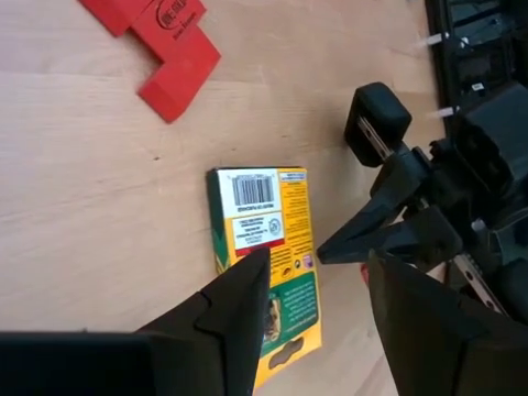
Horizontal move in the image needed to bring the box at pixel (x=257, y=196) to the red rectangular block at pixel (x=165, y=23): left.
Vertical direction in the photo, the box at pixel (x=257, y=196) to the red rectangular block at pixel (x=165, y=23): up.
